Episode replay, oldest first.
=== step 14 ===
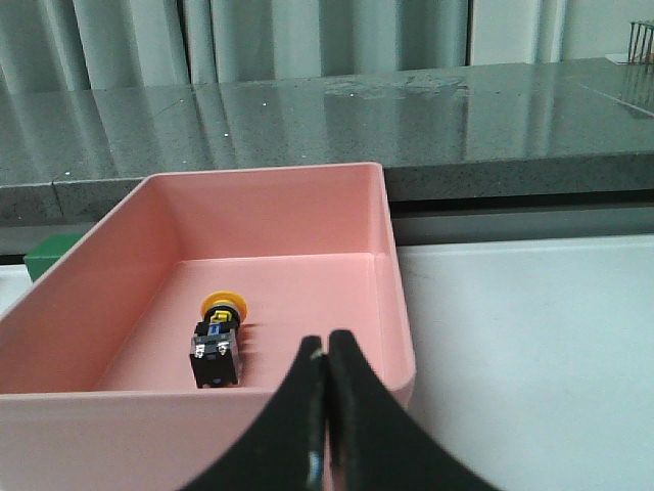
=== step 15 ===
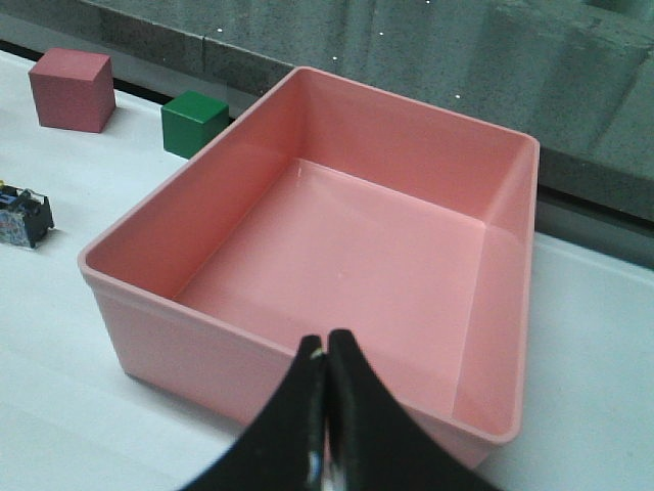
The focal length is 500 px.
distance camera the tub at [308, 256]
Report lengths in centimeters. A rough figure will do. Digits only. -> 43
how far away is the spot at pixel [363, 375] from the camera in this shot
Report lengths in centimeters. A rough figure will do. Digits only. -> 9
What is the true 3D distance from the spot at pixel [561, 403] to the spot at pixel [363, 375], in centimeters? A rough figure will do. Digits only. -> 34
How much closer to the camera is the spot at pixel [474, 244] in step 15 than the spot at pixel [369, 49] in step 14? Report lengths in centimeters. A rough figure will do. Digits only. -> 59
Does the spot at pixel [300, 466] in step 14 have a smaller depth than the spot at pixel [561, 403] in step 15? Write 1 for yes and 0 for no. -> 1
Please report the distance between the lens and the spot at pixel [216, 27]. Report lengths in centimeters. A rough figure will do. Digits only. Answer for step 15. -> 54
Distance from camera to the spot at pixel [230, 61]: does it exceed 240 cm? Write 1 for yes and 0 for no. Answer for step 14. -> 0
